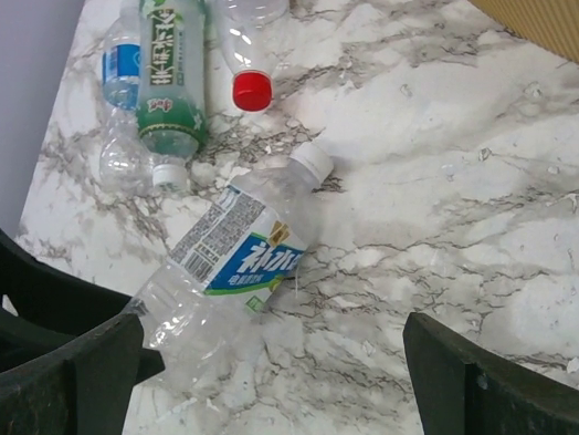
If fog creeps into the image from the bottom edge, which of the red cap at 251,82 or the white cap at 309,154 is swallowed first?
The white cap
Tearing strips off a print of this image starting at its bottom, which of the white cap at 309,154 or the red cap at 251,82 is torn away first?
The white cap
